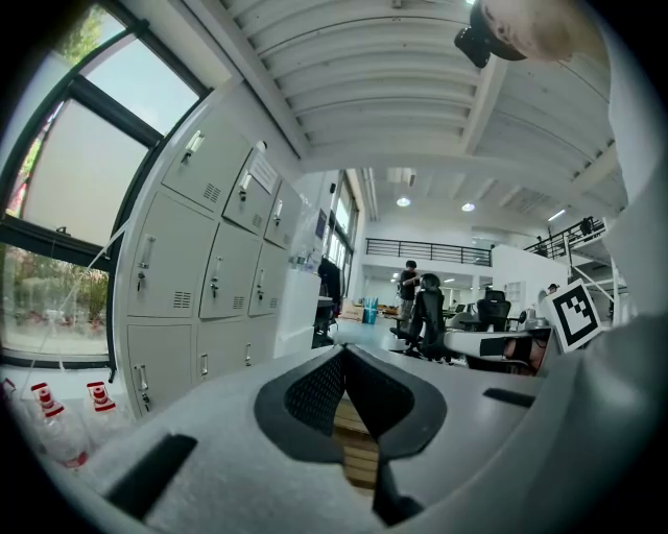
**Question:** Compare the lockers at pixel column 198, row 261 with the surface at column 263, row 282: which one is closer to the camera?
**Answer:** the lockers at pixel column 198, row 261

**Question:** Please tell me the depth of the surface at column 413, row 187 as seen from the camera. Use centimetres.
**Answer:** 505.2 centimetres

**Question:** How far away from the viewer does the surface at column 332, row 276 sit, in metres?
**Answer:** 2.872 metres

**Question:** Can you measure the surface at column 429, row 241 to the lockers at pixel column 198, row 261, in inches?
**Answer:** 284.6 inches

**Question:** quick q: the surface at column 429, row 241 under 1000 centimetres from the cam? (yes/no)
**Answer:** yes

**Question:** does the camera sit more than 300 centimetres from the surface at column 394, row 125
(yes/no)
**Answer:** no

